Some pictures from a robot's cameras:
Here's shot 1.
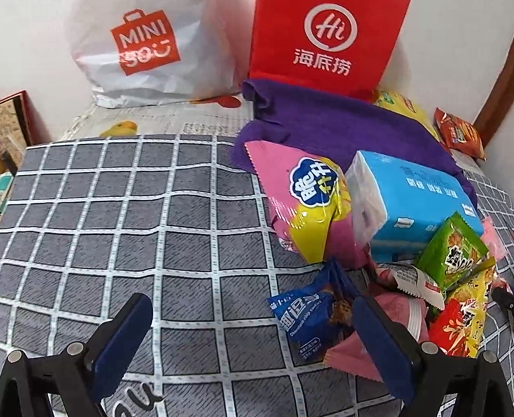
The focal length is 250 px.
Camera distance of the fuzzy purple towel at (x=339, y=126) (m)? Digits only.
0.362
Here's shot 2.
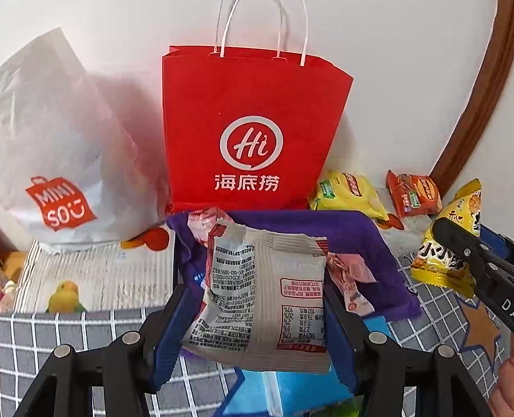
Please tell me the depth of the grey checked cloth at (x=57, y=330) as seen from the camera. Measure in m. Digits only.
0.212
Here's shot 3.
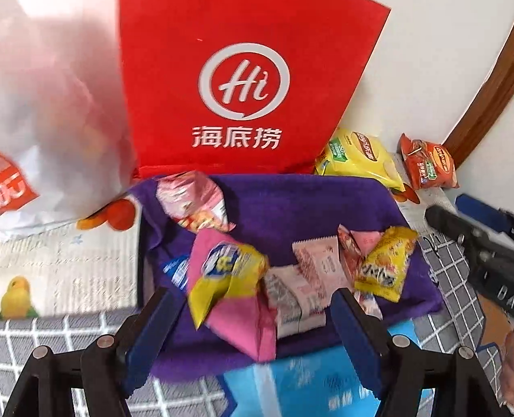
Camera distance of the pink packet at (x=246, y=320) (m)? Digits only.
0.173
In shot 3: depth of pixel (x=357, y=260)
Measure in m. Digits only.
0.266
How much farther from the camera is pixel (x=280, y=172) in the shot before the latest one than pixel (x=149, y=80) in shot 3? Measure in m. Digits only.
0.178
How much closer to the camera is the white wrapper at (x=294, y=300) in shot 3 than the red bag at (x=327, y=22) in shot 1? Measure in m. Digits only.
0.075
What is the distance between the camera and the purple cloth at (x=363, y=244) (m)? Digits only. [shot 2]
0.407
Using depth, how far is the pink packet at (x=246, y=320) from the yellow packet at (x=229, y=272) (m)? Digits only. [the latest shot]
0.039
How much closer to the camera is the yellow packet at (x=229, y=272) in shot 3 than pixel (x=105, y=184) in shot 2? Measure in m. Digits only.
0.082
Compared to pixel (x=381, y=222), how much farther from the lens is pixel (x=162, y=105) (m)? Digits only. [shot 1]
0.167
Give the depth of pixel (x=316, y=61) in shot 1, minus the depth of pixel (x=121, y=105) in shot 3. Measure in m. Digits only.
0.076
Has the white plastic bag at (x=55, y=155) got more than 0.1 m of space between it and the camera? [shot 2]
Yes
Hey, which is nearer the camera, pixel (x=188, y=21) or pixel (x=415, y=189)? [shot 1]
pixel (x=415, y=189)
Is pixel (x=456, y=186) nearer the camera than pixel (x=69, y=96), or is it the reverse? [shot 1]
pixel (x=456, y=186)
